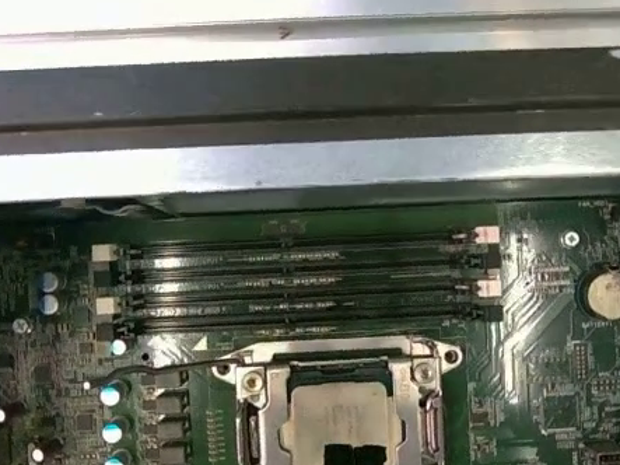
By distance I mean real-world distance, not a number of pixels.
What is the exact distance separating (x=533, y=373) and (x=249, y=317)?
0.396ft

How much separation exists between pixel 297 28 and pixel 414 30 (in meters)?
0.055

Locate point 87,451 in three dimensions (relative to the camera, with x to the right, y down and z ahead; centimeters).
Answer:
(-9.2, 9.1, 22.6)

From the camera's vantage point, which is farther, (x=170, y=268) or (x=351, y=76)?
(x=170, y=268)

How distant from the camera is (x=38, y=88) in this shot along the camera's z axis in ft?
0.261

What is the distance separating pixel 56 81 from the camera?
8.0 cm

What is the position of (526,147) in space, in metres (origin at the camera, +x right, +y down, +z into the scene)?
(0.032, -0.012, 0.081)

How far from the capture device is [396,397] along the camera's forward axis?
220 mm

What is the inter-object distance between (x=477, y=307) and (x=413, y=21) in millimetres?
138

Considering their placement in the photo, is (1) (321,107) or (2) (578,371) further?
(2) (578,371)

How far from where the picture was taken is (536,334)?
228 mm

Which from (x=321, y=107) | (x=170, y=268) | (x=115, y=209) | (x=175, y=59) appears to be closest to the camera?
(x=321, y=107)

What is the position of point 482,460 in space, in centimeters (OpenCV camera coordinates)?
(7.2, 9.5, 22.6)

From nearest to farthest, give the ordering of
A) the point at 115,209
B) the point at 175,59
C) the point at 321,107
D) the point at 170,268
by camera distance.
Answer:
the point at 321,107, the point at 115,209, the point at 170,268, the point at 175,59

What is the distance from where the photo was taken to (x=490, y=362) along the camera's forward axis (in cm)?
22.8

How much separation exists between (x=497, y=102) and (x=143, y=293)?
17.8 cm

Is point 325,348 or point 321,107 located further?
point 325,348

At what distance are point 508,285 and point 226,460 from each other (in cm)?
13.8

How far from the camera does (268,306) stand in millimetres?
227

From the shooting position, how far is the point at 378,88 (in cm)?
8.0

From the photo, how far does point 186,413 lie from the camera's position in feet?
0.741

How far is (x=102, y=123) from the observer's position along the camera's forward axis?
3.14 inches

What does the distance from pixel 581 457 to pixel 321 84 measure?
219 millimetres
